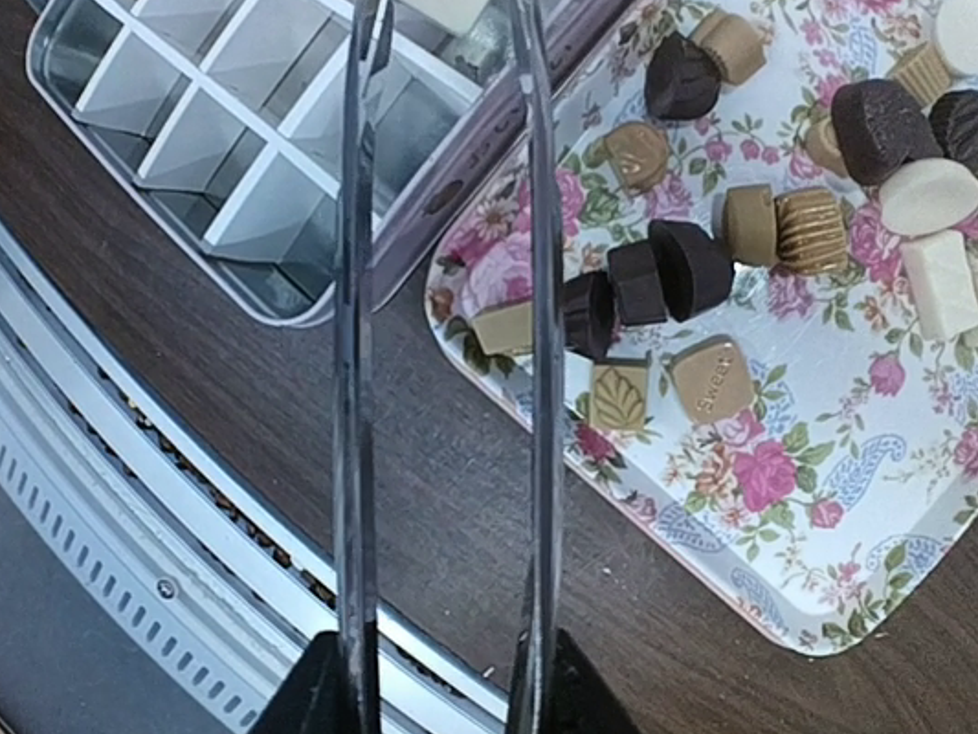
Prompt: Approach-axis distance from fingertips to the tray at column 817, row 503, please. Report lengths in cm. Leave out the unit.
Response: 8.4

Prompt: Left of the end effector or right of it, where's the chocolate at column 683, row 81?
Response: right

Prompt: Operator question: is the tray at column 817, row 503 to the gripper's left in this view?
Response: no

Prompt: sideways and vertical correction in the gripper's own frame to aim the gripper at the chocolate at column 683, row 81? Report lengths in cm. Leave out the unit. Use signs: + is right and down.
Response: [7.5, -8.6]

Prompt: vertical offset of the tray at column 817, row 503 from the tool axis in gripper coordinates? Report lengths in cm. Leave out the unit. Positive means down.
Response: 4.8

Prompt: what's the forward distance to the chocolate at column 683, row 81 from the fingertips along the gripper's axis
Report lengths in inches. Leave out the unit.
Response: 4.9

